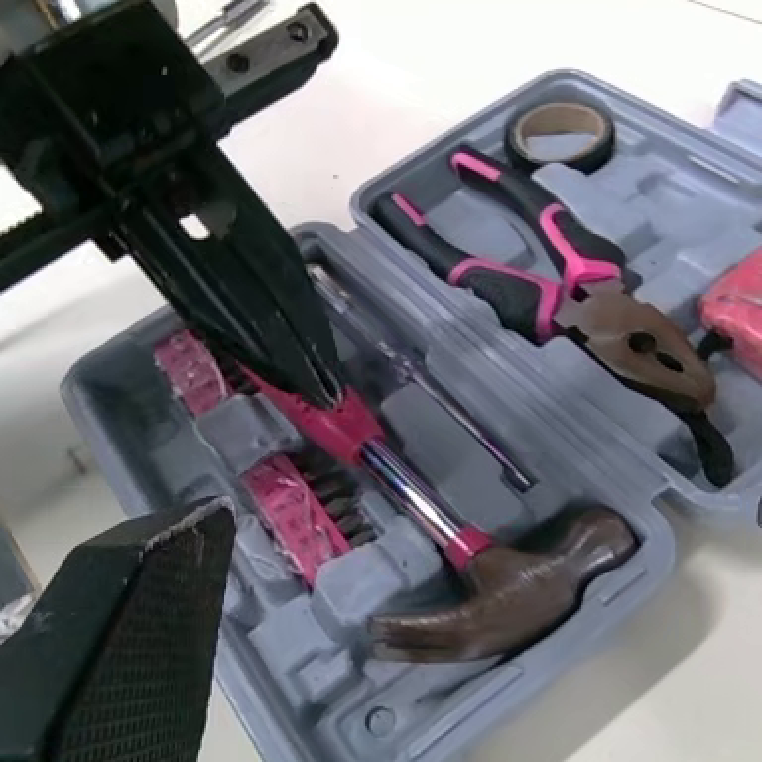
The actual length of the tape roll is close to 0.043m.
